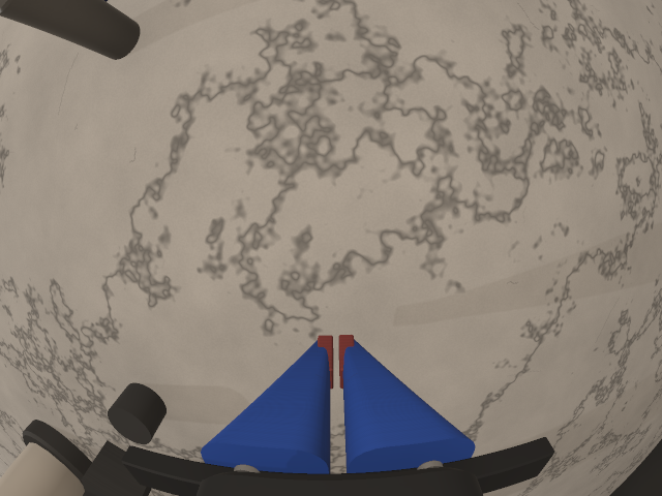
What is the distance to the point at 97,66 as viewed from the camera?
88 millimetres

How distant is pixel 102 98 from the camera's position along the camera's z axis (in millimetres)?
92

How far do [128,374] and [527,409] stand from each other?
226mm

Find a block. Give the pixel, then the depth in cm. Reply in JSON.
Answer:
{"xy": [111, 475], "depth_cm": 12.1}

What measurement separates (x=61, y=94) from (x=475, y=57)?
0.18 meters

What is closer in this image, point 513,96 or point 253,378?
point 513,96

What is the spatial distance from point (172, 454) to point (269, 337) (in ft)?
0.40

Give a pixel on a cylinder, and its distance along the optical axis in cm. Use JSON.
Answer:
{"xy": [85, 28], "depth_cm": 5.7}

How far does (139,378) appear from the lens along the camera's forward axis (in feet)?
0.41

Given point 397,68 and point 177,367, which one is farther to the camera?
point 177,367

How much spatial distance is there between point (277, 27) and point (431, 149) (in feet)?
0.24

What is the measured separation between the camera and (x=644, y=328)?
12.8 centimetres

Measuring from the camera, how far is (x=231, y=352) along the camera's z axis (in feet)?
0.40

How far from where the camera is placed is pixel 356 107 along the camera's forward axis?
97 mm

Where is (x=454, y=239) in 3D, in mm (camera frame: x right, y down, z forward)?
(47, -3, 110)

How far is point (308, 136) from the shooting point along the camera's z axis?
0.10m

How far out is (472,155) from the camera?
10.2 cm

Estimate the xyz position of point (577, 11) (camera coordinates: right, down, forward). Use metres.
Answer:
(0.123, -0.117, 0.081)

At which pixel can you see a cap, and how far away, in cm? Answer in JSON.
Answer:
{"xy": [138, 413], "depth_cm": 11.0}

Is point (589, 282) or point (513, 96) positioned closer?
point (513, 96)
